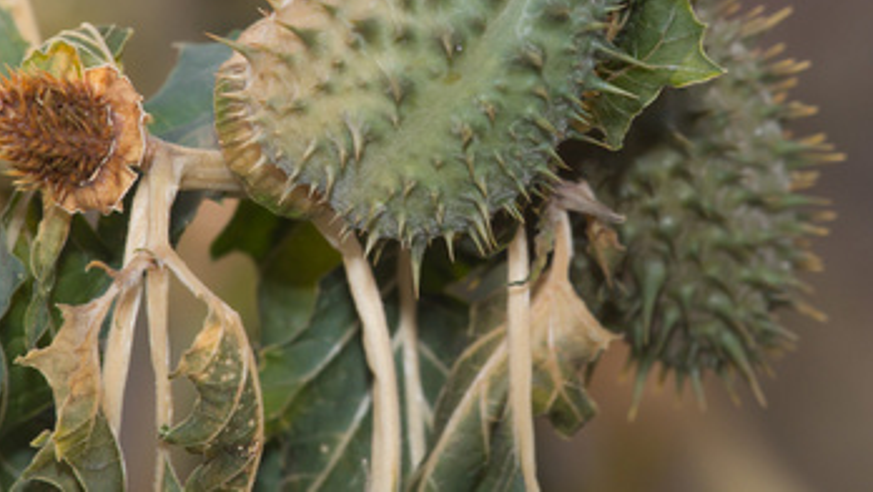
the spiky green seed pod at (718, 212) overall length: 0.05 meters.
